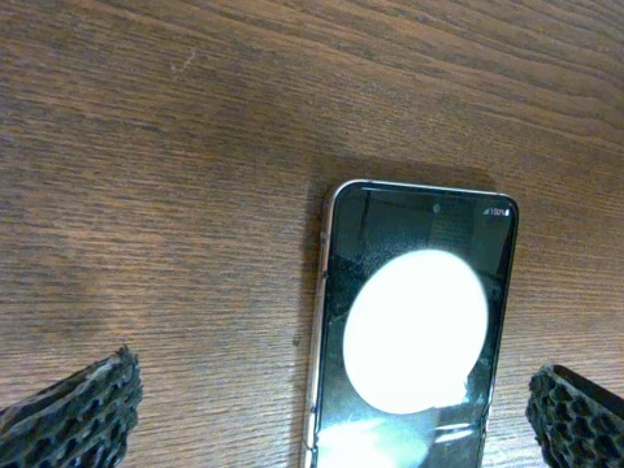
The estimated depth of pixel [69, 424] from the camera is 7.4 cm.
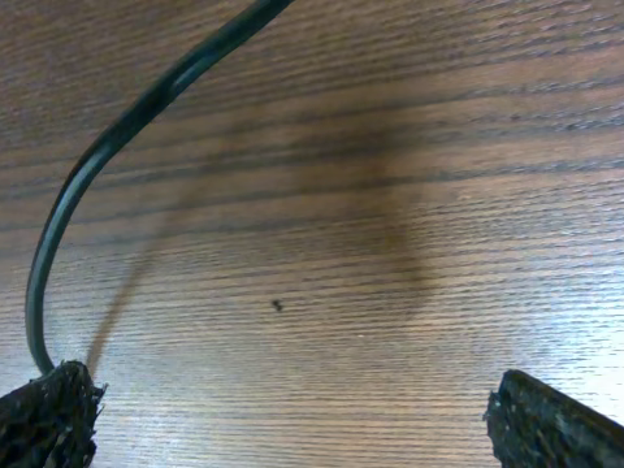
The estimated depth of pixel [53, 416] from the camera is 7.8 cm.
